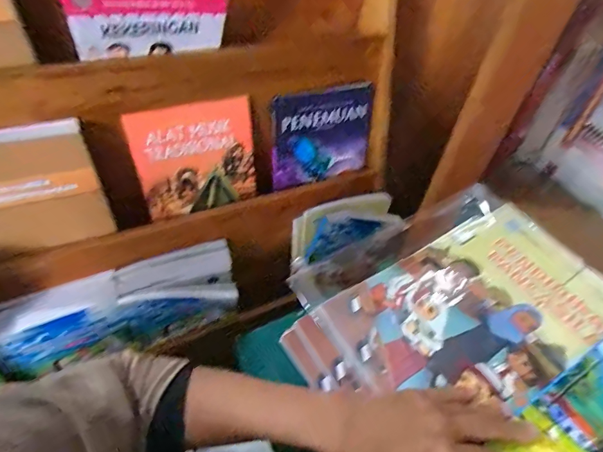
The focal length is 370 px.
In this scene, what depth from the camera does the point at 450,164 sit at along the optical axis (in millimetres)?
672

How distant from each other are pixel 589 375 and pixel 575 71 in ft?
1.707

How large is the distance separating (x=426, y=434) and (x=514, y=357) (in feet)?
0.452

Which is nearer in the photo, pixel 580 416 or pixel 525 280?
pixel 580 416

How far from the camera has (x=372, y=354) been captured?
0.322 m

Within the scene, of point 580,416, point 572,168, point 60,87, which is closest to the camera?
point 580,416

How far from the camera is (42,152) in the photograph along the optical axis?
1.751ft

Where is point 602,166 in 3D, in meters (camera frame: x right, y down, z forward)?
(0.519, -0.102, 0.631)

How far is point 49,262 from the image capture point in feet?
2.064

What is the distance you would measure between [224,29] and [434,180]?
1.490ft

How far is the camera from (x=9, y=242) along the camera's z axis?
0.585 metres

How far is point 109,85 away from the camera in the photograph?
1.801 feet

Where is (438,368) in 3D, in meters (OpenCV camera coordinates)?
(0.119, 0.124, 0.318)

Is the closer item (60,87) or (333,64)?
(60,87)

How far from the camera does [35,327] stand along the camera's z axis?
0.613m

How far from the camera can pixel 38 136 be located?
0.526 meters

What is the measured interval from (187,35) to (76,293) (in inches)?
18.60

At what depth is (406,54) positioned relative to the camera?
951mm

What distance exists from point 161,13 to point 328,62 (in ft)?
1.029

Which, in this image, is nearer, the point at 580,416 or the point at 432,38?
the point at 580,416

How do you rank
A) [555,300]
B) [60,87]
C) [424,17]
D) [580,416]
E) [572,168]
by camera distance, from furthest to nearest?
[424,17], [572,168], [60,87], [555,300], [580,416]

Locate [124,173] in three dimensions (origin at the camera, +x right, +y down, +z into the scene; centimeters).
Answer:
(-30.3, -9.0, 62.6)

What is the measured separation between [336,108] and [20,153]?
54.2 centimetres
